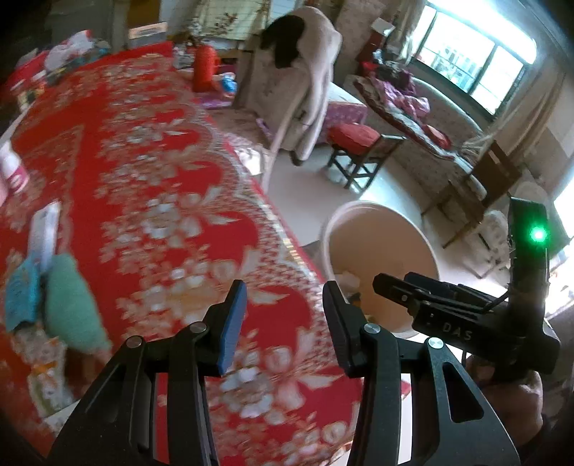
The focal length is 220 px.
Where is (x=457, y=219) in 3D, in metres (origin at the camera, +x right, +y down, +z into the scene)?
(1.694, -0.141, 1.667)

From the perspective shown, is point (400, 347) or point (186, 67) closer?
point (400, 347)

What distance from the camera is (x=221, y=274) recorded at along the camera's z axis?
0.713 feet

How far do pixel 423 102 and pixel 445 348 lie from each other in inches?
112.20

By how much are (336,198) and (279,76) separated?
36.76 inches

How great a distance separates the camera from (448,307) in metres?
0.110

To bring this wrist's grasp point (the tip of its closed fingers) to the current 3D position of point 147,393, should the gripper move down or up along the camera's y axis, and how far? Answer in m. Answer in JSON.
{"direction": "down", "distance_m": 0.019}

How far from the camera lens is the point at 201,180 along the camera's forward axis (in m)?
0.278

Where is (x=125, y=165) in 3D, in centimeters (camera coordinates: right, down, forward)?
(-24.3, -10.5, 26.1)

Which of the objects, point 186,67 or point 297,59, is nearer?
point 297,59

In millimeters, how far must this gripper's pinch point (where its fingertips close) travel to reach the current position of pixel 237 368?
105

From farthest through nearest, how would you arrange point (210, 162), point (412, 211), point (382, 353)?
1. point (412, 211)
2. point (210, 162)
3. point (382, 353)

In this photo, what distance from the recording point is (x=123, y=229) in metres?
0.211

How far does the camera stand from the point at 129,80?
41.9 centimetres

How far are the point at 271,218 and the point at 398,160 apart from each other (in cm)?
226.4

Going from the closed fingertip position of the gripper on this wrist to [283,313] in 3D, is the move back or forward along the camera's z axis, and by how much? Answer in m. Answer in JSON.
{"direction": "forward", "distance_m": 0.080}

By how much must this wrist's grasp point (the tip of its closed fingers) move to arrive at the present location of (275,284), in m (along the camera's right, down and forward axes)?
(-0.009, 0.018, 0.095)

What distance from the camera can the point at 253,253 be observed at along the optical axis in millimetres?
239

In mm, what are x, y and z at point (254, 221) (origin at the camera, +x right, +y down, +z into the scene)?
(-35, -15, 262)

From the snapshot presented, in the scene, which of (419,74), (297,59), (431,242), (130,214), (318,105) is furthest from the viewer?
(419,74)

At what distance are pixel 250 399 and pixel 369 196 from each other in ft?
5.363

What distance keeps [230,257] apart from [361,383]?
19.7 centimetres

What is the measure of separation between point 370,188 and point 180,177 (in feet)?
5.308

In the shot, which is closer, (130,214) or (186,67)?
(130,214)

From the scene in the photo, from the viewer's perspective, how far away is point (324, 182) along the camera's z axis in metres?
1.514

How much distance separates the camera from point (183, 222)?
0.238 m

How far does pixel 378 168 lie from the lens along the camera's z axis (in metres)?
1.485
